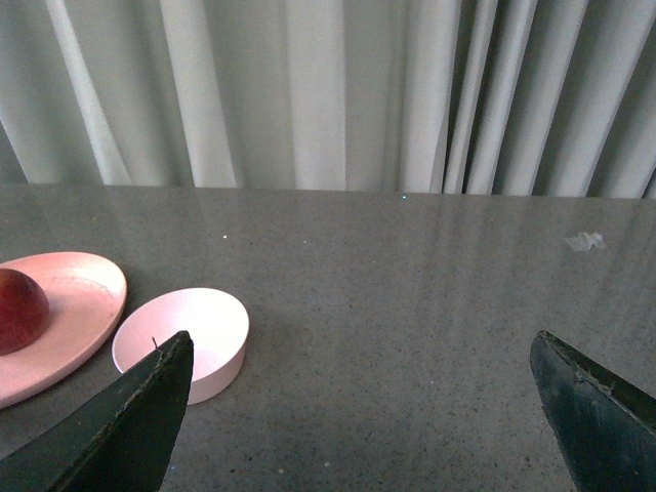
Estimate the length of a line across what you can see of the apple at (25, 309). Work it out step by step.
Actual span ≈ 7.2 cm
Edge pixels: (25, 274), (25, 346)
Span in the image = 346 − 274 = 72 px
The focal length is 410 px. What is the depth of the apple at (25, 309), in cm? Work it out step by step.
Distance from the camera = focal length × actual span / span in the image = 410 × 7.2 / 72 = 41.0 cm
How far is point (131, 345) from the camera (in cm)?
38.1
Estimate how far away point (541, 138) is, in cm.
62.8
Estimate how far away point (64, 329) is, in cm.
42.5
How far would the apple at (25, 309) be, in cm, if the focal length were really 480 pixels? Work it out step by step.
Distance from the camera = focal length × actual span / span in the image = 480 × 7.2 / 72 = 48.0 cm
